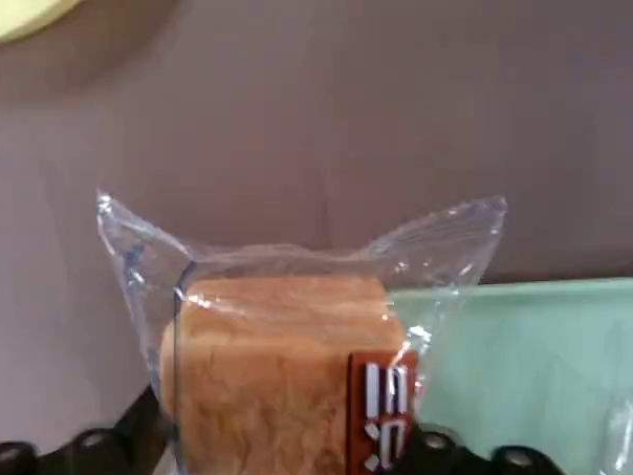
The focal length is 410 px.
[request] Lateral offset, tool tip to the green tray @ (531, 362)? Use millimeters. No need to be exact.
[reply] Right 104 mm.
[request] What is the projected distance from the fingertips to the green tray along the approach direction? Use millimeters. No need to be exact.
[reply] 13 mm.
